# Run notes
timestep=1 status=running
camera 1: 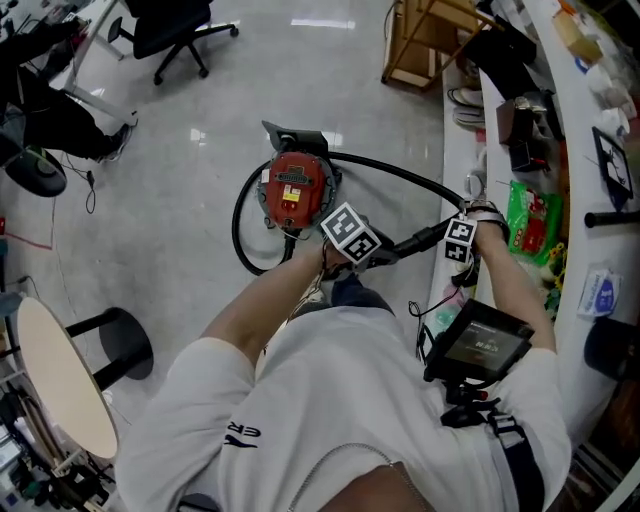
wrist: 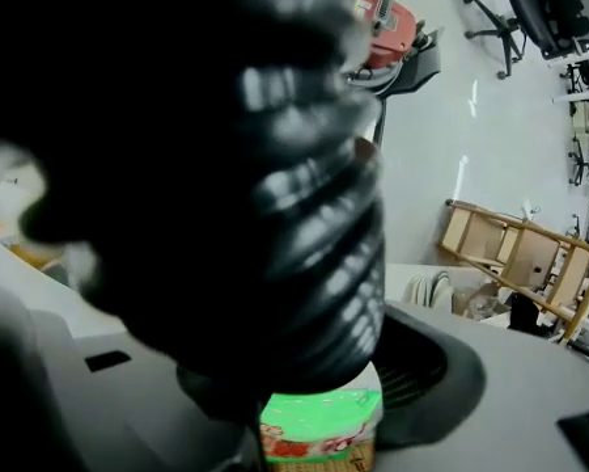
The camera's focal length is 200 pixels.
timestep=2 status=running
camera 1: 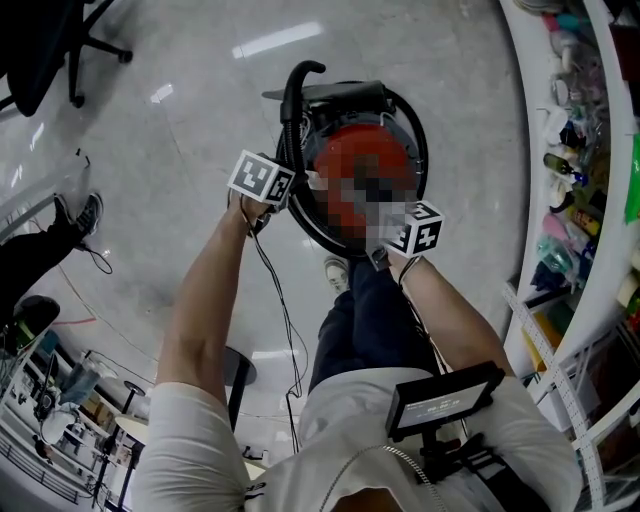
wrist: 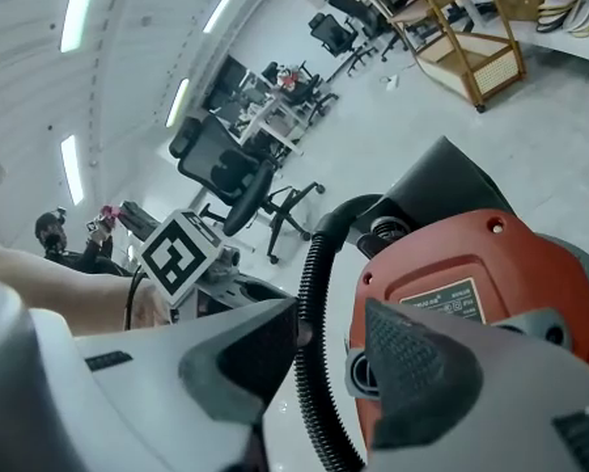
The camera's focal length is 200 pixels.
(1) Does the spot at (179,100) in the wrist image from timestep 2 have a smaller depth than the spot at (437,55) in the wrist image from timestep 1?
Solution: No.
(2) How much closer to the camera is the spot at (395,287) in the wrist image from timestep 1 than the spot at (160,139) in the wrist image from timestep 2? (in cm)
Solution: 311.1 cm.
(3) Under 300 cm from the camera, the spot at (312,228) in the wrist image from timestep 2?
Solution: Yes.
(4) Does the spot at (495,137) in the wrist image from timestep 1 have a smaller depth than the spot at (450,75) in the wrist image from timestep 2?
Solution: No.
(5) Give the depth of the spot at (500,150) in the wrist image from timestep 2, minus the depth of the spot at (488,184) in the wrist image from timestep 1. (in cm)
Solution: -46.1 cm.
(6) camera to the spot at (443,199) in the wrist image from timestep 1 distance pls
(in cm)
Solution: 85.6 cm.
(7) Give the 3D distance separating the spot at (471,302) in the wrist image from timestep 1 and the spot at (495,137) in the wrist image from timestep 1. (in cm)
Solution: 107.4 cm.
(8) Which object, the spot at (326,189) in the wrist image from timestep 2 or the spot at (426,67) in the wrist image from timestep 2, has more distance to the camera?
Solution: The spot at (326,189) in the wrist image from timestep 2.
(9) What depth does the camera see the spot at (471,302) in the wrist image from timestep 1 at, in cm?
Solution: 64.0 cm.
